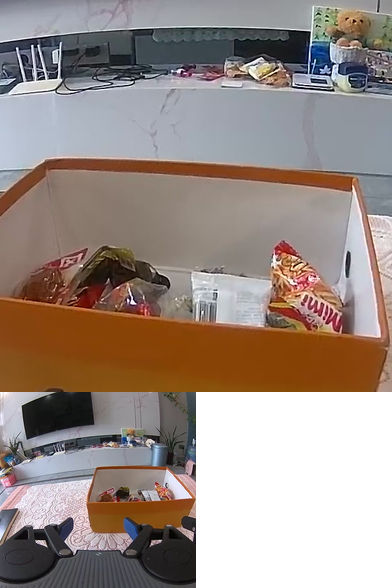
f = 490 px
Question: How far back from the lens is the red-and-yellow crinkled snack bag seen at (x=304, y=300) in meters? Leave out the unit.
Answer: 0.34

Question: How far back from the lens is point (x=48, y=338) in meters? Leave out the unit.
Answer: 0.26

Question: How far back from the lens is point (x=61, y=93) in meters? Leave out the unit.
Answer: 1.71

